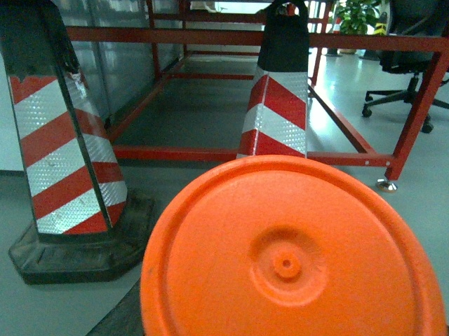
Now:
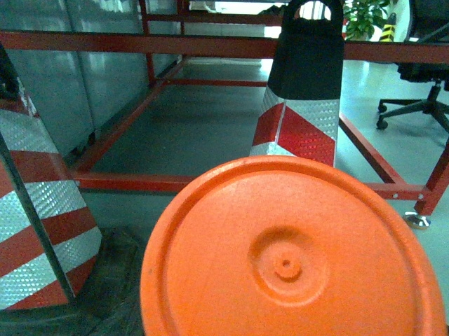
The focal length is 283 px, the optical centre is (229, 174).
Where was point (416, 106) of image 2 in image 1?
[397, 95]
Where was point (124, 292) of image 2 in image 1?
[147, 229]
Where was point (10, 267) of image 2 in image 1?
[68, 199]
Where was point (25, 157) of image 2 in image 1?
[82, 115]
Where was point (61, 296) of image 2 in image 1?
[102, 224]
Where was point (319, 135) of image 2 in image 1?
[294, 99]
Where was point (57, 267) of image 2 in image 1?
[101, 200]
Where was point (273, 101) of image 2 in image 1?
[260, 74]
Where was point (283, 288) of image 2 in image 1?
moved
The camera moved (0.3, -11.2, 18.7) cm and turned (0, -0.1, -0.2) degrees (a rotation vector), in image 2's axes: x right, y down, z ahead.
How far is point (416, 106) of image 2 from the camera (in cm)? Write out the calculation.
Same point in image 1: (397, 95)
Lens distortion: small
Corrected for the turn = (397, 95) rotated by (0, 0.1, 0.2) degrees = (398, 96)
Parallax in x = 398 - 416 = -18 px
Pixels from centre = 398 - 229 = 169 px
Depth = (focal length * move right - pixels from centre * move ahead) / parallax = (283 * 0.3 - 169 * 18.7) / (-18) = (84.9 - 3160.3) / (-18) = -3075.4 / (-18) = 170.9 cm
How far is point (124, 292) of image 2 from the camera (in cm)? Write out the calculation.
Same point in image 1: (147, 229)
Lens distortion: small
Corrected for the turn = (147, 229) rotated by (0, 0.1, 0.2) degrees = (147, 229)
Parallax in y = 229 - 292 = -63 px
Pixels from centre = 229 - 174 = 55 px
Depth = (focal length * move down - pixels from centre * move ahead) / parallax = (283 * (-11.2) - 55 * 18.7) / (-63) = (-3169.6 - 1028.5) / (-63) = -4198.1 / (-63) = 66.6 cm
